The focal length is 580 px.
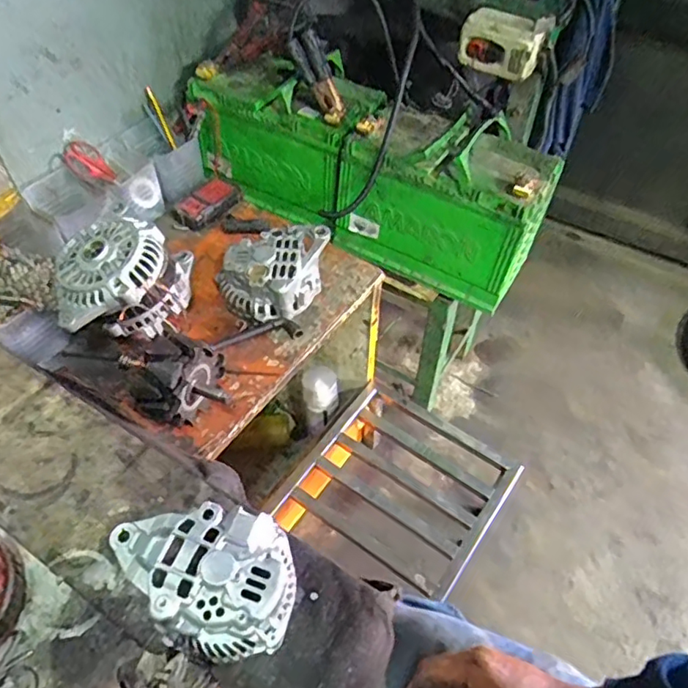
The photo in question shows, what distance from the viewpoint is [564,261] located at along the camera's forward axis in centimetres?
154.4

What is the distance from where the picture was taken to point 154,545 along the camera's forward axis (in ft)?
1.637

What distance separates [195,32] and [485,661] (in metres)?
1.007

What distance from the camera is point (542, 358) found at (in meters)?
1.347

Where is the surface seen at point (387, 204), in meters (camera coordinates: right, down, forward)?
(0.067, -0.218, 0.894)

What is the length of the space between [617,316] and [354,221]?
860 millimetres

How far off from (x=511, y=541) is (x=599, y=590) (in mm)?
168

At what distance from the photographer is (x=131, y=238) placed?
69.6 cm

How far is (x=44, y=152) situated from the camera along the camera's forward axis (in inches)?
33.30

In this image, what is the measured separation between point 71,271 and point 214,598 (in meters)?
0.436

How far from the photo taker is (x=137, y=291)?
0.675m

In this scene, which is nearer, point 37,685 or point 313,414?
point 37,685

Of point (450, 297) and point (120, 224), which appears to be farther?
point (450, 297)

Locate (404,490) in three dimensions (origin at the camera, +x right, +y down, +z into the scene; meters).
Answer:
(0.098, 0.237, 0.931)

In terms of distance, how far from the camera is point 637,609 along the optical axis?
1.022 metres

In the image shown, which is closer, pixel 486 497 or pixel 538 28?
pixel 538 28

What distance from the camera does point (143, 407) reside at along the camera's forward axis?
645mm

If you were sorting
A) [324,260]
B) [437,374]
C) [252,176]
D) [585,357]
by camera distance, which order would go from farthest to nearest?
[585,357] → [437,374] → [252,176] → [324,260]

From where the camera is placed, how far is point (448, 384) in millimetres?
1304

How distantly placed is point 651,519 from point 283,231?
91.2 centimetres

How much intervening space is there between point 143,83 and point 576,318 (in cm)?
110.3

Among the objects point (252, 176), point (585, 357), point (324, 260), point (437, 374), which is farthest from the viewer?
point (585, 357)

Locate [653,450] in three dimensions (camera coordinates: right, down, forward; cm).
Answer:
(65.5, 22.5, 122.0)
